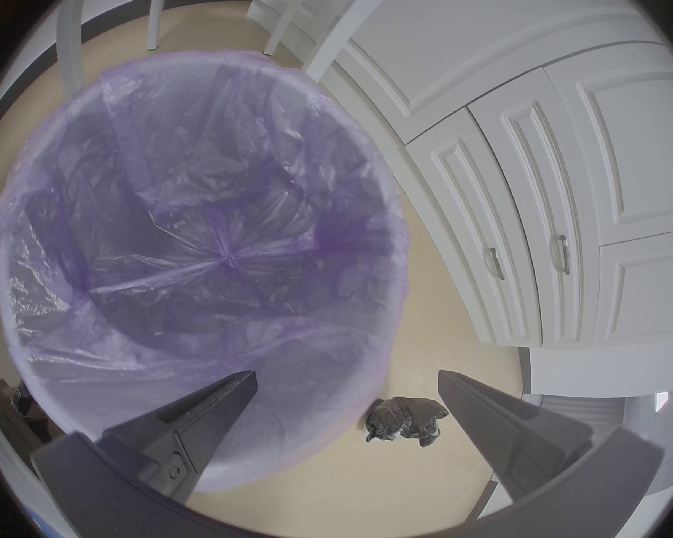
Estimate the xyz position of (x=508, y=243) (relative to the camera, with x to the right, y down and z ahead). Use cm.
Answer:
(43.6, -7.1, 39.9)

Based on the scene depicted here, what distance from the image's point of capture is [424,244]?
1.789ft

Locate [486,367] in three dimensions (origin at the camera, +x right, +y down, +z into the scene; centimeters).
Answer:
(70.7, 45.6, 71.7)

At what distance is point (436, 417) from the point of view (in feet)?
0.788

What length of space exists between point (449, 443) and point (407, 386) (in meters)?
0.460

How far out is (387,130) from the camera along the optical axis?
1.458 ft

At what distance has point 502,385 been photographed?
868mm

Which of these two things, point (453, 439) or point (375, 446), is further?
point (453, 439)

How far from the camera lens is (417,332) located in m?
0.477

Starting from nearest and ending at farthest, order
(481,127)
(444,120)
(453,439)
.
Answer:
(481,127)
(444,120)
(453,439)

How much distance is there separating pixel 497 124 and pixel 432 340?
0.554 metres

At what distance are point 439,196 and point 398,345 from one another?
1.284 feet

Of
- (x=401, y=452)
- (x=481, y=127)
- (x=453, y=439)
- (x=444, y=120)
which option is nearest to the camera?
(x=481, y=127)

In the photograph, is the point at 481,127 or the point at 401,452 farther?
the point at 401,452

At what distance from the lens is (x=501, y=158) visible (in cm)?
30.3

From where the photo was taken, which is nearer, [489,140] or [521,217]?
[489,140]

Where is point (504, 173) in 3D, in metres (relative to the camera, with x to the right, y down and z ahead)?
(0.357, -0.209, 0.317)

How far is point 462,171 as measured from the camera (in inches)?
15.10

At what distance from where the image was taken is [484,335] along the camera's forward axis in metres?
0.637

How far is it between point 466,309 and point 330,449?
2.077 feet

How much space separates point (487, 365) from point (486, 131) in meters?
0.945

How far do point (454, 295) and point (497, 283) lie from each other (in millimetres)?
153

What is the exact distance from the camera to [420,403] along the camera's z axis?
0.885ft
